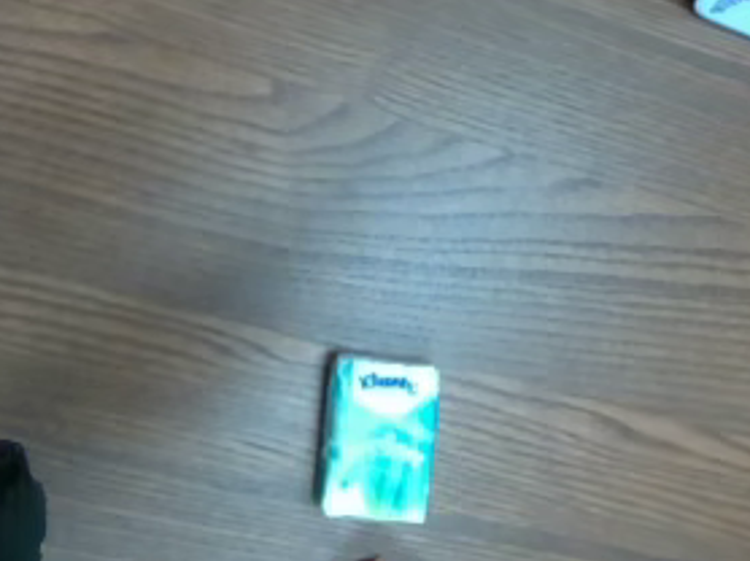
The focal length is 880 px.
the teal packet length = 0.074 m
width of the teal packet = 0.052 m
